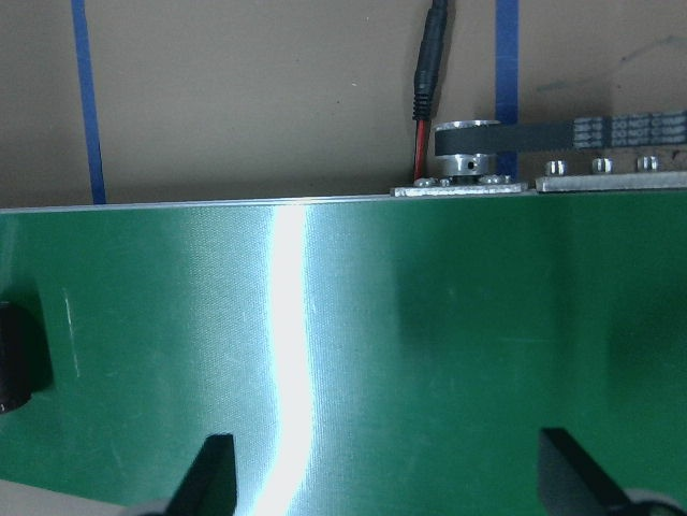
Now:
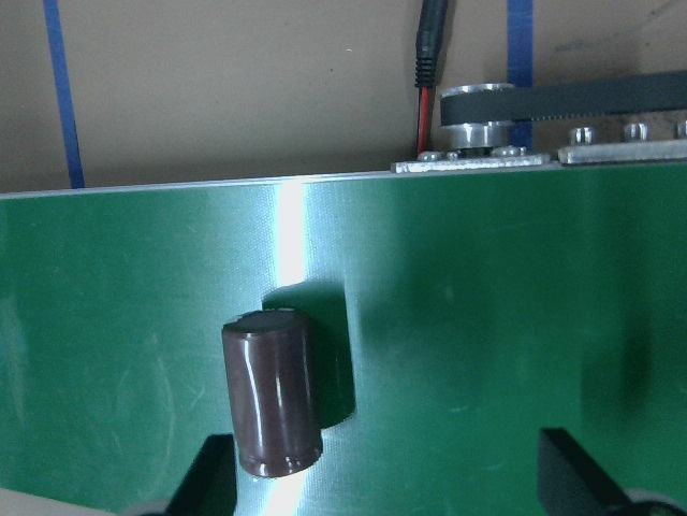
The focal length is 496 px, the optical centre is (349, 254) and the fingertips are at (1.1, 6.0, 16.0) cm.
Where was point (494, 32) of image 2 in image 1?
[483, 73]
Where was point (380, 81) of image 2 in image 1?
[381, 113]
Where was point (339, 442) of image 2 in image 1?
[337, 433]
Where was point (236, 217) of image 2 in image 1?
[245, 234]
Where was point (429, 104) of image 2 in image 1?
[426, 135]
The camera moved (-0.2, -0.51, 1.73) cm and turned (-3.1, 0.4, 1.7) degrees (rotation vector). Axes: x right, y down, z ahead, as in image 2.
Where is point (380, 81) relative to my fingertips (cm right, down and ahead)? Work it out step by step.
Same point in image 1: (381, 113)
Lens distortion: small
Corrected for the turn = (381, 113) rotated by (3.1, -0.4, -1.7) degrees = (373, 83)
Shift in x = 373 - 380 = -7 px, too small to triangulate
Estimated depth ~ 22.3 cm
Right of the camera = (x - centre x) * depth / focal length = (380 - 349) * 22.3 / 496 = 1.4 cm
Down from the camera = (y - centre y) * depth / focal length = (81 - 254) * 22.3 / 496 = -7.8 cm
Offset = (right, down, depth) - fingertips = (1.4, -7.8, 22.3) - (1.1, 6.0, 16.0) = (0.3, -13.8, 6.3) cm
Would the fingertips close on that exact spot? no
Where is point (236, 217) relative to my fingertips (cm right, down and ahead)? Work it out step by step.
Same point in image 1: (245, 234)
Lens distortion: small
Corrected for the turn = (245, 234) rotated by (3.1, -0.4, -1.7) degrees = (240, 210)
Shift in y = 210 - 217 = -7 px, too small to triangulate
Estimated depth ~ 18.6 cm
Right of the camera = (x - centre x) * depth / focal length = (236 - 349) * 18.6 / 496 = -4.2 cm
Down from the camera = (y - centre y) * depth / focal length = (217 - 254) * 18.6 / 496 = -1.4 cm
Offset = (right, down, depth) - fingertips = (-4.2, -1.4, 18.6) - (1.1, 6.0, 16.0) = (-5.3, -7.4, 2.6) cm
Would the fingertips close on that exact spot? no
